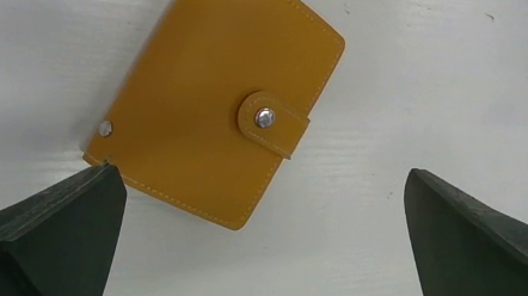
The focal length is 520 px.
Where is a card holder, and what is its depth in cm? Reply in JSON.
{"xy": [202, 130], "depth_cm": 22.0}
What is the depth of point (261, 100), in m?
0.22
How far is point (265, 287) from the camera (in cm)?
27.2
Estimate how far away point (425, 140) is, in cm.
29.9
